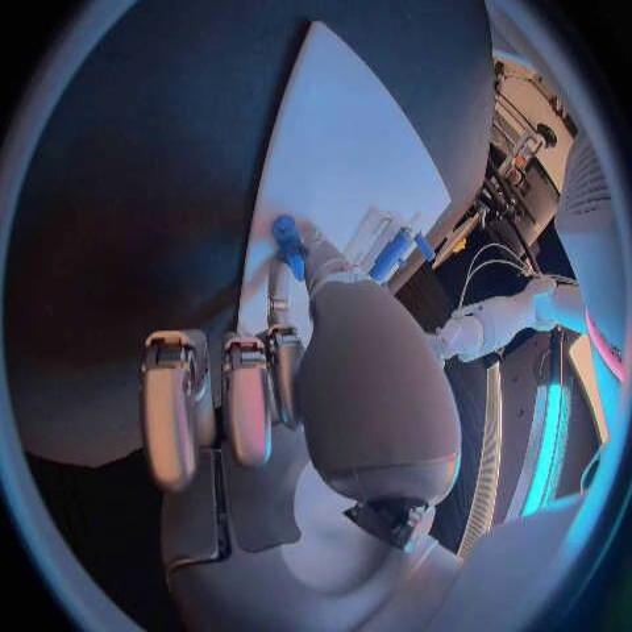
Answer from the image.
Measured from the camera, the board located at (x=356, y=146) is 0.09 m away.
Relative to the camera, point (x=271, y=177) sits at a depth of 0.08 m.
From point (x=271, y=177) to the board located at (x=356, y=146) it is 0.06 m.
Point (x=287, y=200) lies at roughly 0.09 m from the camera.
